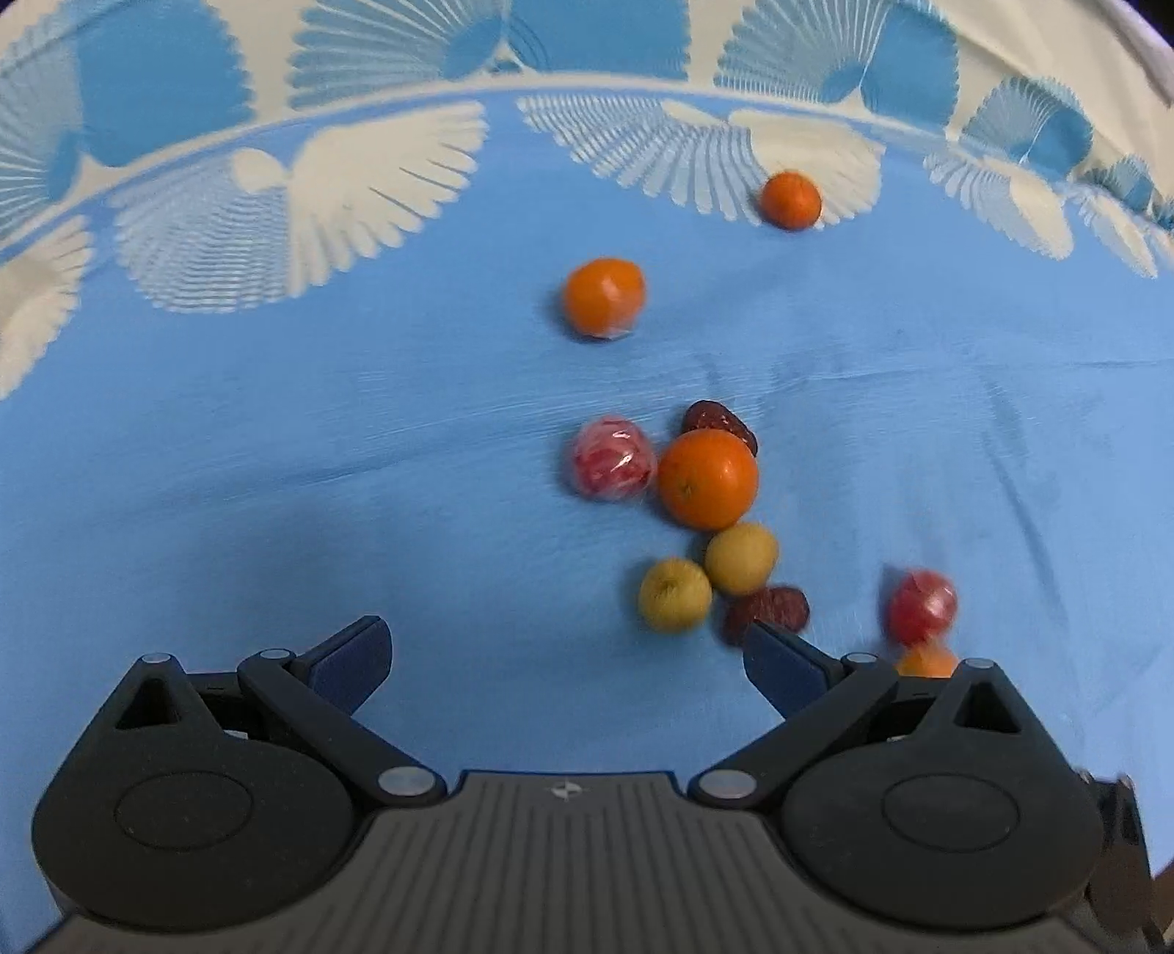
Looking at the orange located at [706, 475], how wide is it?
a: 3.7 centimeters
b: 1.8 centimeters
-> a
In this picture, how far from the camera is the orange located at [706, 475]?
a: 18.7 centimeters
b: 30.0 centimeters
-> a
